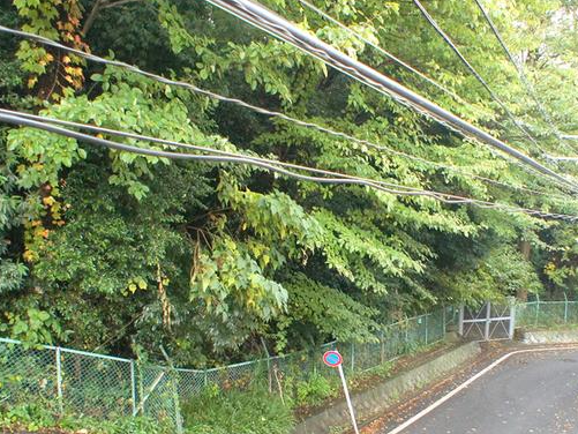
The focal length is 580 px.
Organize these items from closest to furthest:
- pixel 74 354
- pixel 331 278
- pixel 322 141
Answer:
pixel 74 354
pixel 322 141
pixel 331 278

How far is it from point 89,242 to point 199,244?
152 cm

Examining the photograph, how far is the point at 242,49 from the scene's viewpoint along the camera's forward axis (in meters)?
7.77

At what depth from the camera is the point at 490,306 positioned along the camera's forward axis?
938 inches

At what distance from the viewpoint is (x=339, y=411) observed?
12052mm

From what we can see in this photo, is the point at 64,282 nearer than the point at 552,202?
Yes

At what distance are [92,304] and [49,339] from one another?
0.72m

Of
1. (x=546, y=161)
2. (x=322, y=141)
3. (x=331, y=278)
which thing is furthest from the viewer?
(x=546, y=161)

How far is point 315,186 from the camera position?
34.3 ft

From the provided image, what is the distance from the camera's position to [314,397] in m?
11.7

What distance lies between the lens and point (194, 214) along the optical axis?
8.95 metres

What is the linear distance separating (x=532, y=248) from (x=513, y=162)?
15.8 meters

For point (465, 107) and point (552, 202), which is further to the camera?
point (552, 202)

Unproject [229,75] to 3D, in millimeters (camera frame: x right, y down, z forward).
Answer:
(-915, -2171, 9534)

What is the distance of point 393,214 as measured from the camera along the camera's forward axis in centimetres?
1075

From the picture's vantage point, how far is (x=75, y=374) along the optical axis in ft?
24.3

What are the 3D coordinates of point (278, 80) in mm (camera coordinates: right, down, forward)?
(-123, -1851, 8339)

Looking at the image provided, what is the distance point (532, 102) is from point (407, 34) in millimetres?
5388

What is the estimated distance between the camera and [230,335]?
28.3 feet

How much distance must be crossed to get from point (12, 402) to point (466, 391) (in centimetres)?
1249

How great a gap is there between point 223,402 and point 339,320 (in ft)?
9.44

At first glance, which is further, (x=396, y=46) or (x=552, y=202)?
(x=552, y=202)

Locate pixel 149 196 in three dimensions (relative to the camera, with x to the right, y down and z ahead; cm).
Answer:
(-172, -22, 746)
